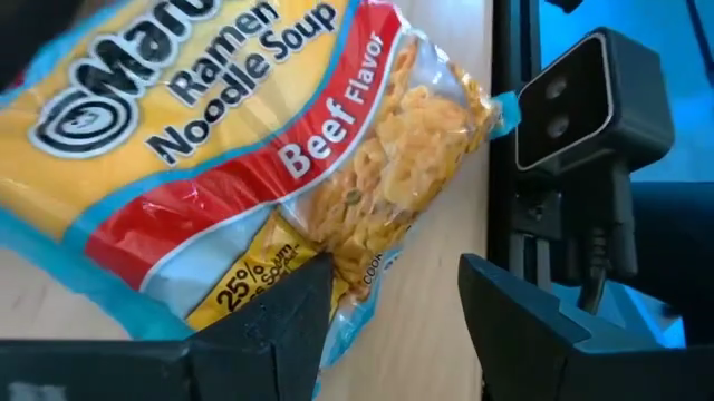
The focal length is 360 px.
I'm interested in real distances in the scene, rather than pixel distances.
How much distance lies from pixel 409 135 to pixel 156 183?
0.072m

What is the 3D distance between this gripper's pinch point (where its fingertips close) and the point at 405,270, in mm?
31

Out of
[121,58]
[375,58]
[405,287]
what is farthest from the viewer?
[405,287]

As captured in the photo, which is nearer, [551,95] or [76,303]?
[76,303]

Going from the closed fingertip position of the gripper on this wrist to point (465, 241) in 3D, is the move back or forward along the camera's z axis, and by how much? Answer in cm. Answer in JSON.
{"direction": "forward", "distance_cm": 4.1}

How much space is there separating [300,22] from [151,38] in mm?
41

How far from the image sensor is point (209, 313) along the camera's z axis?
91mm

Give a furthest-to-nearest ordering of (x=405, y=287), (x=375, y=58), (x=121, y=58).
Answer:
(x=405, y=287), (x=375, y=58), (x=121, y=58)

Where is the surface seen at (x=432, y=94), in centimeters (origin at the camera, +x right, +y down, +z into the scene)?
(2.3, -3.6, 11.6)

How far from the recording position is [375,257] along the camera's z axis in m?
0.111

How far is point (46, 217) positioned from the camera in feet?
0.270

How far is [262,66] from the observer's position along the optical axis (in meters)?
0.102

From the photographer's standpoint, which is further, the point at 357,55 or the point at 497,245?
the point at 497,245

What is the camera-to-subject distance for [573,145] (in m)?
0.125

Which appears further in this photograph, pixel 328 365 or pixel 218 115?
pixel 328 365

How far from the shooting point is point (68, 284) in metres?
0.091

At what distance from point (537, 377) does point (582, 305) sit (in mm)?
73

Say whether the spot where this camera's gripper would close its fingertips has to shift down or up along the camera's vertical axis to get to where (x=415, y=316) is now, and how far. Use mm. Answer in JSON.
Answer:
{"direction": "down", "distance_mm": 23}

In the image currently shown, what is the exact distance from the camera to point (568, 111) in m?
0.132

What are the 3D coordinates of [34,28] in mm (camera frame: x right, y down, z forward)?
(-112, -61, 123)

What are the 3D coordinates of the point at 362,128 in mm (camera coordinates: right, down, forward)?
(1, -23, 110)

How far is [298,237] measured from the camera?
10.4cm

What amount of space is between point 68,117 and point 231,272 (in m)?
0.054

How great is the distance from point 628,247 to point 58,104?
0.165m

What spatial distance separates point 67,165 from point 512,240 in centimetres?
15.1

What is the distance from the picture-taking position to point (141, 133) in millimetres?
90

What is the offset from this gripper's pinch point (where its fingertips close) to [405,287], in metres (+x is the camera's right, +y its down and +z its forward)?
(0.007, 0.012, 0.027)
